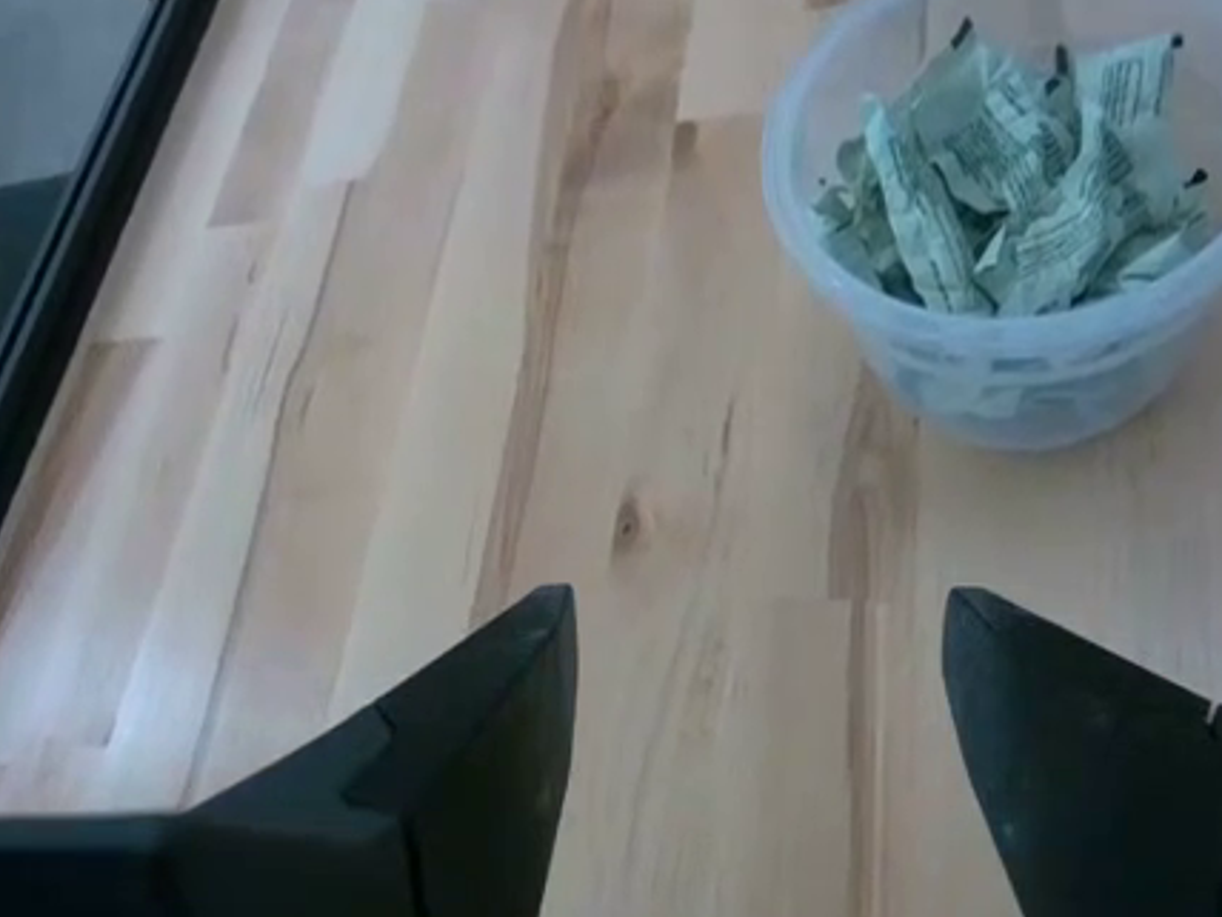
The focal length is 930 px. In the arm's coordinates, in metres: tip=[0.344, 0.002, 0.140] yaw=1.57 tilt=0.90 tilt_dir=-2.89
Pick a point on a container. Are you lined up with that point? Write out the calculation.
Container: pixel (1023, 384)
Spot straight below the gripper: (889, 812)
Gap right in the image ~ 0.042 m
Gap up in the image ~ 0.071 m
Image right, in the arm's axes = (cos(yaw), sin(yaw)) = (cos(1.57), sin(1.57)) = (0.001, 1.000)
Image up, in the arm's axes = (-sin(yaw), cos(yaw)) = (-1.000, 0.001)
Move = gap right * image right + gap up * image up = 0.042 * (0.001, 1.000) + 0.071 * (-1.000, 0.001) = (-0.071, 0.042) m
Goal = tip + move = (0.344, 0.002) + (-0.071, 0.042) = (0.273, 0.044) m
Distance to move = sqrt((-0.071)**2 + 0.042**2) = 0.082 m
Lined up (within 0.02 m)? 0.082 >= 0.02, so no
